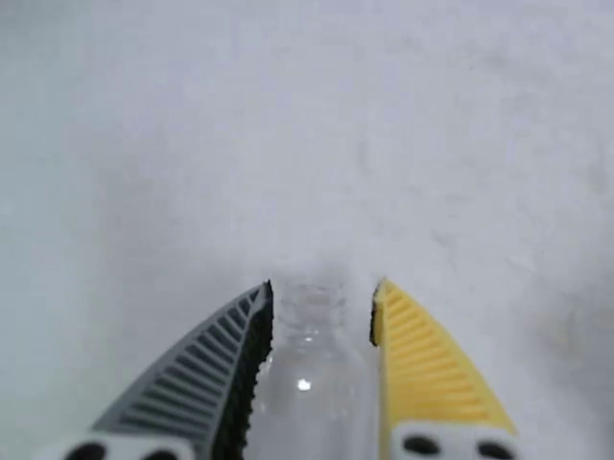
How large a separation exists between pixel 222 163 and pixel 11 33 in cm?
12.6

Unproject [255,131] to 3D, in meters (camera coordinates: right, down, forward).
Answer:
(-0.020, -0.036, 0.159)

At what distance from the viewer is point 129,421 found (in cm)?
8.3

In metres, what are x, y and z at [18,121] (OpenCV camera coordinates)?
(-0.134, -0.051, 0.200)

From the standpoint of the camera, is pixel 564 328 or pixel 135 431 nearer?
pixel 135 431

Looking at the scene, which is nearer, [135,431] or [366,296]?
[135,431]

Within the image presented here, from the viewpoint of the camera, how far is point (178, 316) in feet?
0.586

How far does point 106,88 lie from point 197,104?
0.045m

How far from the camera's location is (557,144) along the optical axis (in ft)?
0.424

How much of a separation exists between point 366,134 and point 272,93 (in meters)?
0.038

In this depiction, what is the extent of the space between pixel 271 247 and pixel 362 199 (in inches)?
1.53

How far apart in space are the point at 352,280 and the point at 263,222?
39mm

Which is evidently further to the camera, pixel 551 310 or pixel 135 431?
pixel 551 310

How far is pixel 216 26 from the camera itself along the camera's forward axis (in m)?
0.161

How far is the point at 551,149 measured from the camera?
13.0cm

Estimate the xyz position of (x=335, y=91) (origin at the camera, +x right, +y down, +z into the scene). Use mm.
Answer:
(9, -47, 147)

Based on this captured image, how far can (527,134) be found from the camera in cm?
13.2

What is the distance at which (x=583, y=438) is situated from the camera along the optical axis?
0.132 meters

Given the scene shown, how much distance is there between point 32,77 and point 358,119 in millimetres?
153

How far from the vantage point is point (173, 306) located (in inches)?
7.05

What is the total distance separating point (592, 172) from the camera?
12.7 cm
